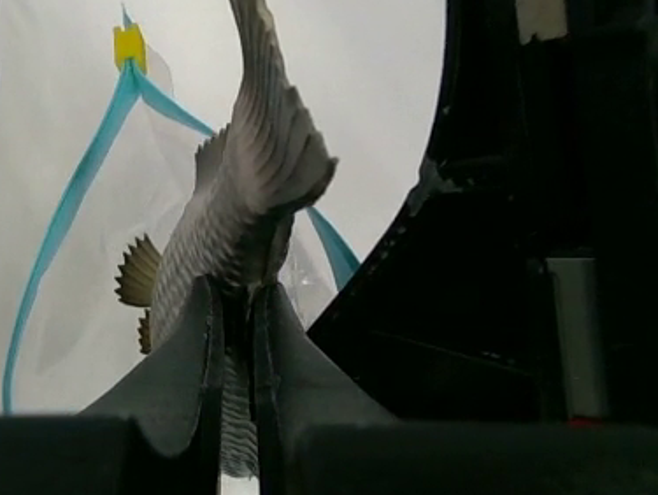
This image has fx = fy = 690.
**Question:** depth from camera for point <448, 380>
In cm, please. Return JSON.
**Answer:** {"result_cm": 15.8}

**Question:** How long would a straight line from point <207, 346> to point <48, 374> be in cm? Return JSON.
**Answer:** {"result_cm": 29.4}

**Question:** Straight-line distance, point <448, 380> to point <506, 11> in cm? Return JSON.
**Answer:** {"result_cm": 8.1}

**Question:** How far back from the lens is point <416, 58> in cm? Return JSON.
**Answer:** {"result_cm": 51.5}

**Question:** Does the gap between the lens and point <241, 250> exceed 29 centimetres? Return JSON.
**Answer:** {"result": false}

**Question:** please estimate depth for point <506, 11>
In cm, please. Return JSON.
**Answer:** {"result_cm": 11.7}

**Question:** Work out how far point <241, 250> is from point <416, 58>. In cm, please. Return JSON.
**Answer:** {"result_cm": 41.9}

